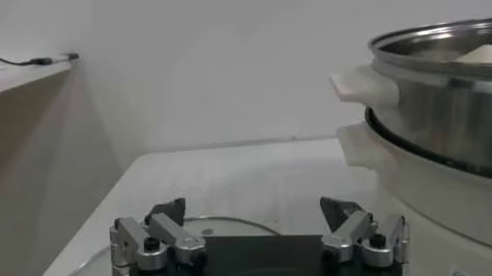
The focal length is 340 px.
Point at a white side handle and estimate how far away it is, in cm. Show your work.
Location: (363, 87)
Endpoints: (334, 88), (396, 85)
Apparent size = sqrt((396 - 334)^2 + (88 - 85)^2) = 62 px
Real size: about 5.1 cm
Distance from the camera = focal length * real size / apparent size = 340 * 5.1 / 62 = 28.0 cm
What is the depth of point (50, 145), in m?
0.78
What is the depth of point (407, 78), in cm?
25.6
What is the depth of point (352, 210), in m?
0.20
